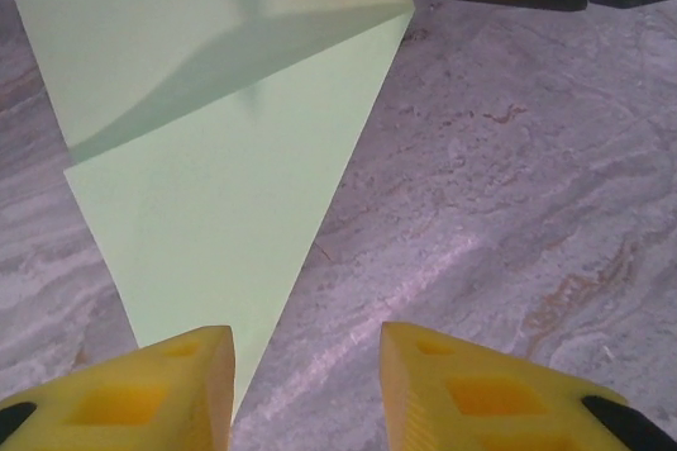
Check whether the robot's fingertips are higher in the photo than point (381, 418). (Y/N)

Y.

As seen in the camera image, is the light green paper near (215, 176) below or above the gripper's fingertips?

Above.

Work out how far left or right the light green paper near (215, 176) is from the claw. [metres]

Left by 0.022 m.

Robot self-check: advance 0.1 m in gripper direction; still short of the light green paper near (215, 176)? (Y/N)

N.

